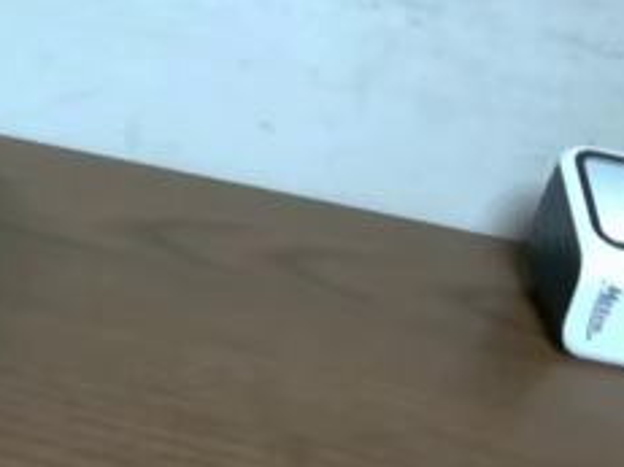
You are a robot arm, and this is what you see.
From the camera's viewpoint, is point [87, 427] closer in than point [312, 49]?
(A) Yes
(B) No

(A) Yes

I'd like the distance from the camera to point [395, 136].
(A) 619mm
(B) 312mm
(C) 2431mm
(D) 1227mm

(A) 619mm

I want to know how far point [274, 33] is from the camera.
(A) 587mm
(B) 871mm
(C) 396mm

(A) 587mm

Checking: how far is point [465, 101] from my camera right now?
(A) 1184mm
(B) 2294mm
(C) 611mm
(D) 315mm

(C) 611mm

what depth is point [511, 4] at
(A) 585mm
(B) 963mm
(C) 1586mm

(A) 585mm

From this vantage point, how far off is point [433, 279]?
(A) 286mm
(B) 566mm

(B) 566mm

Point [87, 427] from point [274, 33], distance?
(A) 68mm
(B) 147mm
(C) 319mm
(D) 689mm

(C) 319mm

